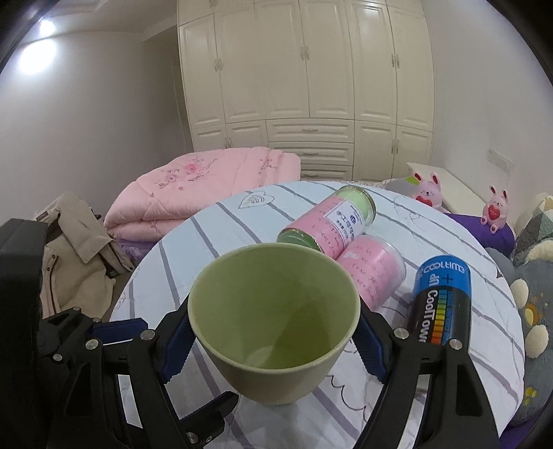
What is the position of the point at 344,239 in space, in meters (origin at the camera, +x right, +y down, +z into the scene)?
(0.074, 0.002, 0.213)

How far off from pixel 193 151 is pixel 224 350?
381.1 cm

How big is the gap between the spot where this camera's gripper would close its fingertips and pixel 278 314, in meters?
0.015

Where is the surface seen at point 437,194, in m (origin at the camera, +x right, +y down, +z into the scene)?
(0.488, -0.126, 0.487)

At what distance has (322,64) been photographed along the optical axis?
1.332 meters

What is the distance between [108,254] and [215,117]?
1.707 m

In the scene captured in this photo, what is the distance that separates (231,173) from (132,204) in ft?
1.728

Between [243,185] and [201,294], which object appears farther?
[243,185]

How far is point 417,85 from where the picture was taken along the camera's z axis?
1198mm

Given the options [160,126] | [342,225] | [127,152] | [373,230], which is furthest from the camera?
[160,126]

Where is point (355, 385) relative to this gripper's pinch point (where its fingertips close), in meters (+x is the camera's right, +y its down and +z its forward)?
(0.065, 0.082, 0.002)

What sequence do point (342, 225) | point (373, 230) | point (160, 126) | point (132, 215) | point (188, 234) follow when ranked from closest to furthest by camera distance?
point (342, 225), point (373, 230), point (188, 234), point (132, 215), point (160, 126)

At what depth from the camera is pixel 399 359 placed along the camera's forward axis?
58mm

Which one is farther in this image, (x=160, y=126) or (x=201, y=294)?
(x=160, y=126)

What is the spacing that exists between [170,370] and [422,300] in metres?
0.176

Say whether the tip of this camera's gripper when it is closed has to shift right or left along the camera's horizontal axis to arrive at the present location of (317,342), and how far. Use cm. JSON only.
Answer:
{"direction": "right", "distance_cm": 2.7}

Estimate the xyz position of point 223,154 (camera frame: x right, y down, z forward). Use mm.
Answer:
(-340, -558, 1351)

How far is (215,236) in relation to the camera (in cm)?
31.5

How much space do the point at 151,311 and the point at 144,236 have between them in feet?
2.800

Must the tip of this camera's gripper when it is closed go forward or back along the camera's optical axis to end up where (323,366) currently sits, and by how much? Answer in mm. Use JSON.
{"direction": "back", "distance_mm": 57}

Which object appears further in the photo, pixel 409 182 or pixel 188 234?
pixel 409 182

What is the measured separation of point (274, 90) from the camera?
1564 mm

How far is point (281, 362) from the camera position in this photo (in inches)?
5.41

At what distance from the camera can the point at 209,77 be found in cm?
155.4

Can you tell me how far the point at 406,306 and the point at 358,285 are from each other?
8.4 centimetres

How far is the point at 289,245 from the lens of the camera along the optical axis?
0.378 ft

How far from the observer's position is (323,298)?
0.114 m
